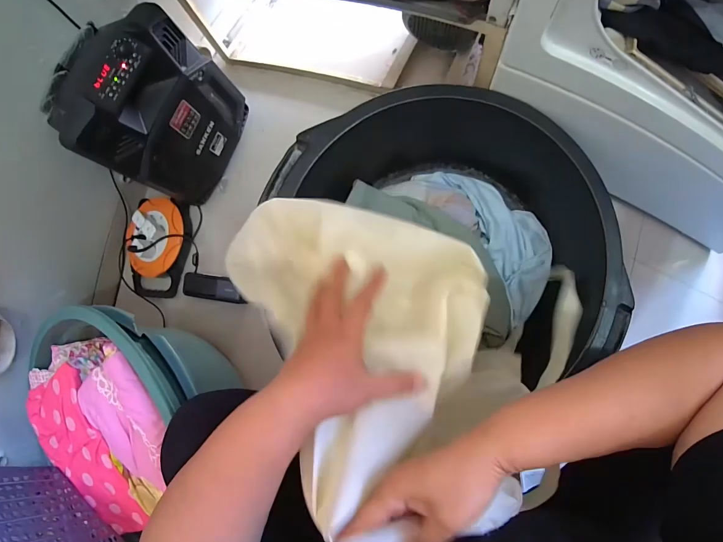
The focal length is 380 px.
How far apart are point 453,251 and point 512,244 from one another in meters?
0.348

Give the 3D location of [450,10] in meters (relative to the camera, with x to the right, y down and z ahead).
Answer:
(0.110, -0.379, 0.441)

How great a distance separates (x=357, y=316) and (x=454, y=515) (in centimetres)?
18.9

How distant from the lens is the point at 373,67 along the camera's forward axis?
81.1 cm

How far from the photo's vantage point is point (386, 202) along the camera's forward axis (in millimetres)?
706

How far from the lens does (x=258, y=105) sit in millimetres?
867

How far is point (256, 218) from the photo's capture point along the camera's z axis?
418 millimetres

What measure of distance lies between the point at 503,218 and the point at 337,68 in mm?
538

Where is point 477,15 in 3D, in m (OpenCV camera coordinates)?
(0.149, -0.372, 0.437)

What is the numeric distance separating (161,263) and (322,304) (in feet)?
1.963

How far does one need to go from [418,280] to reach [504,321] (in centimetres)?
34.3

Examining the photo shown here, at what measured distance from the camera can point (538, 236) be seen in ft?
2.238

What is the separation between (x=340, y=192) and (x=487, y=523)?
669mm

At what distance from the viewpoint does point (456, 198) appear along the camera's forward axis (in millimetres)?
700

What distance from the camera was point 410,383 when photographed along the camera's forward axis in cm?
32.7

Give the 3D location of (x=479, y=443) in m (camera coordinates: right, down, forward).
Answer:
(0.074, 0.113, 0.220)

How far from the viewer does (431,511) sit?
217 millimetres

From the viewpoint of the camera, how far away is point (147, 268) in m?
0.788
